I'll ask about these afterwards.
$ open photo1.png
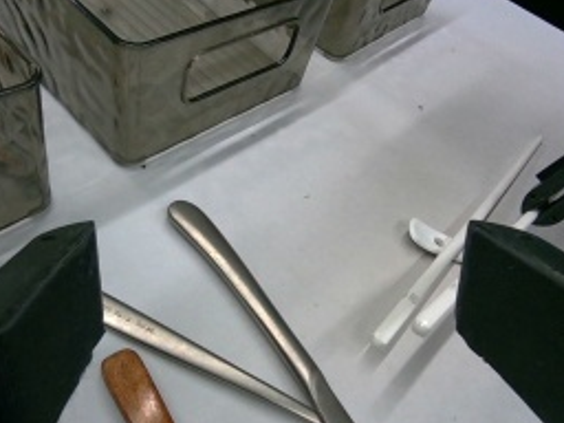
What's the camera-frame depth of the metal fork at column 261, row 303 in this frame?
About 21.9 cm from the camera.

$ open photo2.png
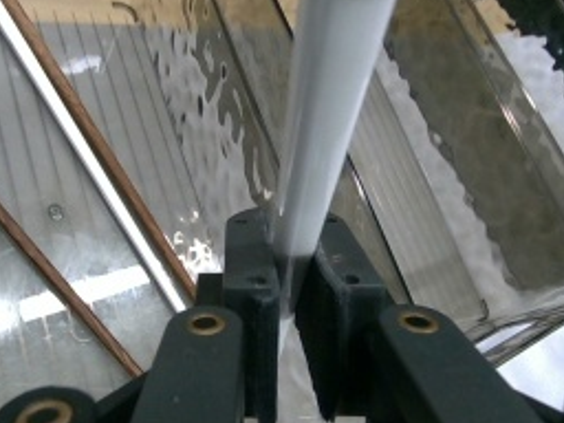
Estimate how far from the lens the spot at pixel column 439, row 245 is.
34.4 cm from the camera.

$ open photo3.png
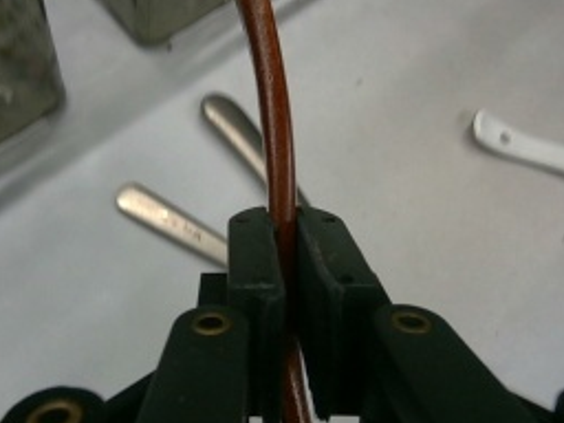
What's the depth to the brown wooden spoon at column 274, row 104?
Depth: 9.1 cm.

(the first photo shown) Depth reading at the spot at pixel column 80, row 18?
Approximately 20.5 cm.

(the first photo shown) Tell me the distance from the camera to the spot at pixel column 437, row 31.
Estimated at 44.1 cm.

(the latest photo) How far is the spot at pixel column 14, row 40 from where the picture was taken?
About 14.2 cm.

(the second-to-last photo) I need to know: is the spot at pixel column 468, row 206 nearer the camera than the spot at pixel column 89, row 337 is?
no

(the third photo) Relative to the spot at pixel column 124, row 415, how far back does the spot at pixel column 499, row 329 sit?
Something like 15.7 cm.

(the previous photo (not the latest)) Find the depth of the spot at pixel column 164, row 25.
The depth is 25.6 cm.

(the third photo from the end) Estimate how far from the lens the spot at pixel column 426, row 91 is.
That's 37.6 cm.

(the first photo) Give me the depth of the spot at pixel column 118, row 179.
It's about 24.5 cm away.

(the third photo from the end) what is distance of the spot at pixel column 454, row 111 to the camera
I'd estimate 36.9 cm.

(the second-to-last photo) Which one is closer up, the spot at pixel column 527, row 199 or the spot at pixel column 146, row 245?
The spot at pixel column 146, row 245, it seems.

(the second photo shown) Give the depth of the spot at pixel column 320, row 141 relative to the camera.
Depth: 6.7 cm.

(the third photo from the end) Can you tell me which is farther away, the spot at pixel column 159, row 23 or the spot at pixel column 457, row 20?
The spot at pixel column 457, row 20 is further away.

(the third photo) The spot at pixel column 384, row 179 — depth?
The camera is 22.5 cm from the spot at pixel column 384, row 179.

